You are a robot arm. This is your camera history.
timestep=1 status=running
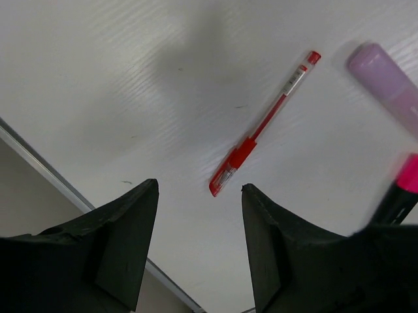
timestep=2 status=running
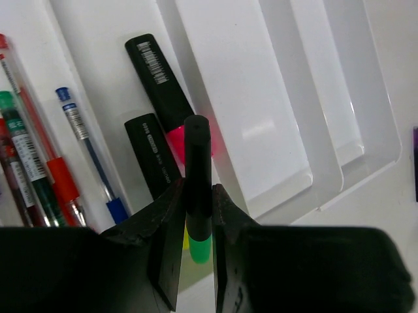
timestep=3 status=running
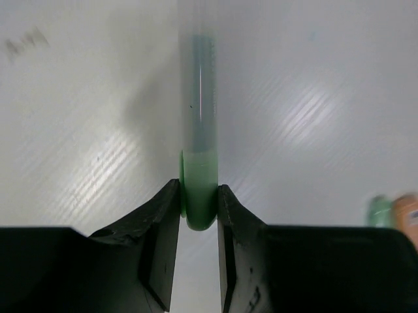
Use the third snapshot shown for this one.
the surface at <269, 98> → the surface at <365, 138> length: 96 millimetres
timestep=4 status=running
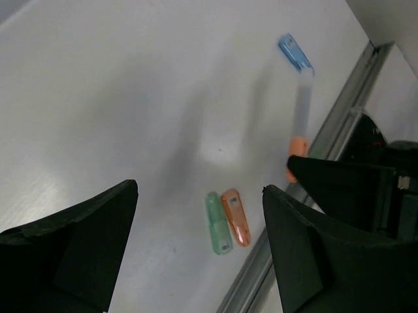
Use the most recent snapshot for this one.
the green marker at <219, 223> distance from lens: 348 millimetres
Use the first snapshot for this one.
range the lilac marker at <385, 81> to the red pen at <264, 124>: 95 millimetres
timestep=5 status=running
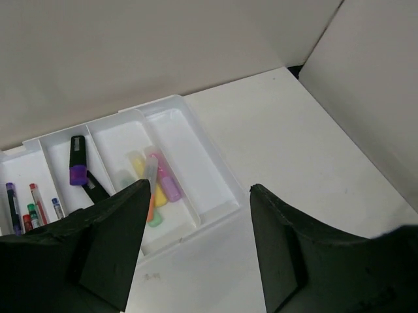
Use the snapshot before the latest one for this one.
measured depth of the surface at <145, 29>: 314 millimetres
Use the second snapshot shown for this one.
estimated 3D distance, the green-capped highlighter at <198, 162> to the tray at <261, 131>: 140 millimetres
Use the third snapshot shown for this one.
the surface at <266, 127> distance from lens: 199 millimetres
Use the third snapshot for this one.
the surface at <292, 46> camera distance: 188 millimetres
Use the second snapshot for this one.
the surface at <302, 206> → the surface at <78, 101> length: 209 millimetres
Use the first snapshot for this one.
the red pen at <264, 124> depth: 221 millimetres
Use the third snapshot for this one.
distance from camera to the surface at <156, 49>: 172 millimetres
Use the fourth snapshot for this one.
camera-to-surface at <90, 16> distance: 286 millimetres
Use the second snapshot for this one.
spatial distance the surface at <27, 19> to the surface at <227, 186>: 186 millimetres
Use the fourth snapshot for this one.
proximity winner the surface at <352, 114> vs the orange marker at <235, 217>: The orange marker at <235, 217>
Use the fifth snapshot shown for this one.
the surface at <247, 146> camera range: 558 millimetres
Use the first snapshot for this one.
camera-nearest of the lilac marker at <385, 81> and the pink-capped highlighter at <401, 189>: The lilac marker
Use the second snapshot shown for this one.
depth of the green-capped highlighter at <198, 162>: 118 millimetres
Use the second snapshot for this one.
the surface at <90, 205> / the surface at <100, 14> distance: 139 millimetres
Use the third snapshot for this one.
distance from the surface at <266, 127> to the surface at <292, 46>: 62 millimetres
